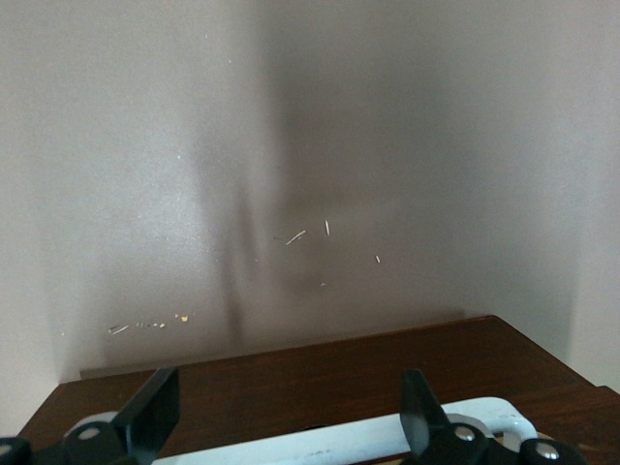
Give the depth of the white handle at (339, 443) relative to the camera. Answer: I'd estimate 0.136 m.
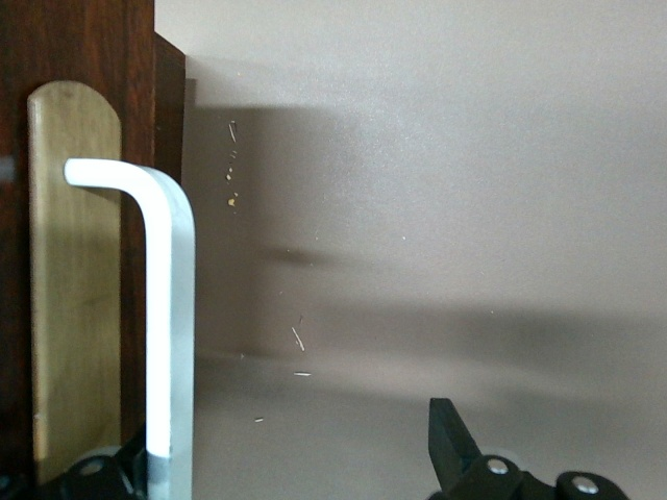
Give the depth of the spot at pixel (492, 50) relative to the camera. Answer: I'd estimate 0.229 m.
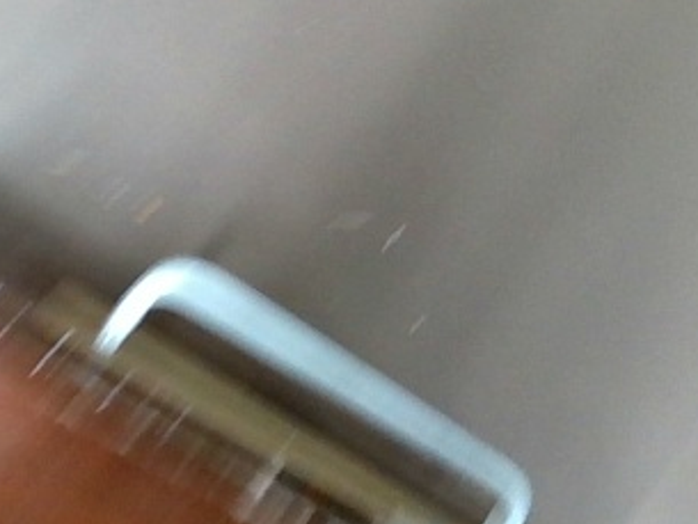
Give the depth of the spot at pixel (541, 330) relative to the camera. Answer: I'd estimate 0.494 m.
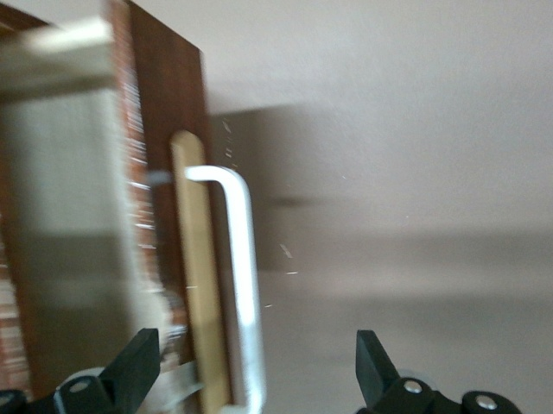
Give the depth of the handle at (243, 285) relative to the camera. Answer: I'd estimate 0.198 m.
